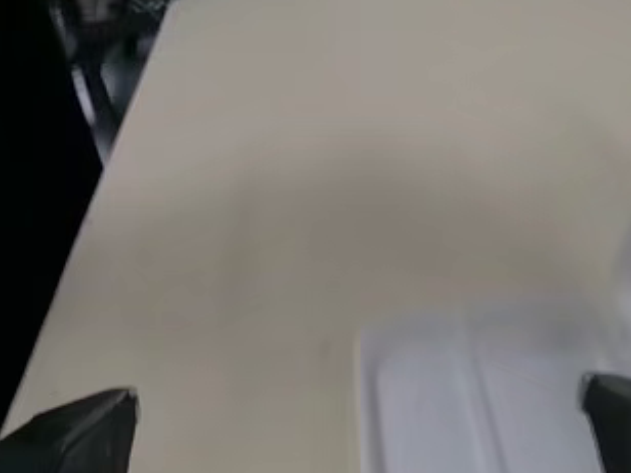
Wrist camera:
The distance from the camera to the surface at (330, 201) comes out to 37.2 cm.
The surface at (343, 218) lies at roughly 35.8 cm from the camera.
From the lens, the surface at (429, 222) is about 34.6 cm away.
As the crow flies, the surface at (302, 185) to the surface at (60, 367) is 14.4 cm.
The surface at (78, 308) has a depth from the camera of 33.1 cm.
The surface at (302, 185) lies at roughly 38.7 cm from the camera.
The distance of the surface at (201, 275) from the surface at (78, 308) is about 5.3 cm.
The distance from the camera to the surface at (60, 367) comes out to 30.3 cm.
